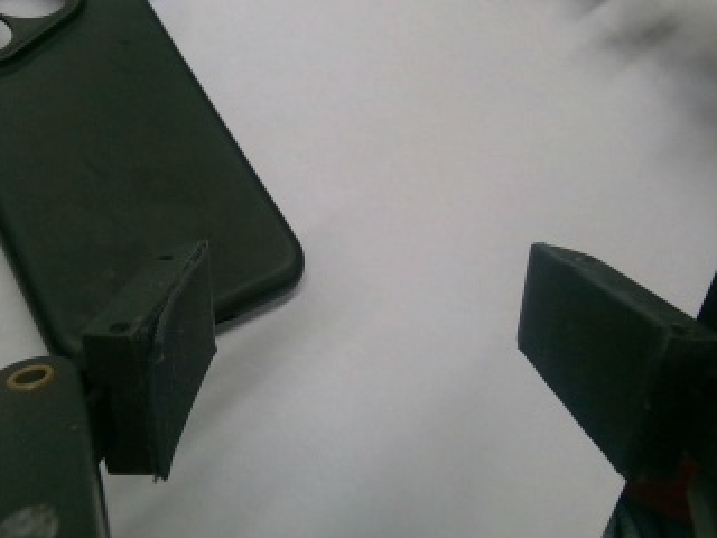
farther from viewpoint pixel (332,400) vs pixel (460,70): Pixel (460,70).
additional distance pixel (227,110) beyond pixel (146,444): 11 centimetres.
pixel (388,294) camera depth: 18 centimetres.
shallower of pixel (388,193) and pixel (149,236): Pixel (149,236).
